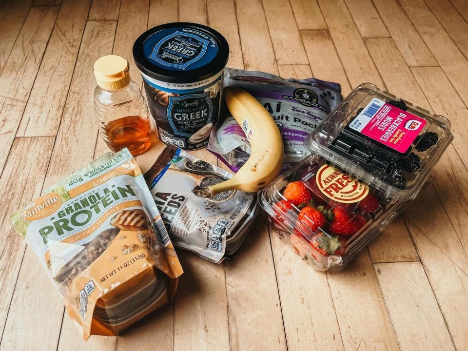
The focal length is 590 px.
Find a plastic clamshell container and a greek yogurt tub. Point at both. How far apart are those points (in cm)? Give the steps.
Plastic clamshell container: pixel (332, 203), depth ~ 65.7 cm
Greek yogurt tub: pixel (183, 80), depth ~ 68.1 cm
Gap in the image plane ~ 22.0 cm
Depth gap = 68.1 - 65.7 = 2.4 cm
Total distance = sqrt(gap in the image plane**2 + depth gap**2) = sqrt(22.0**2 + 2.4**2) = 22.1 cm
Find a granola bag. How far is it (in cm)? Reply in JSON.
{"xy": [102, 245], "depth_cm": 61.3}
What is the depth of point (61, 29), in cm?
97.9
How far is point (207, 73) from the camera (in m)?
0.686
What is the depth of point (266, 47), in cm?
97.0
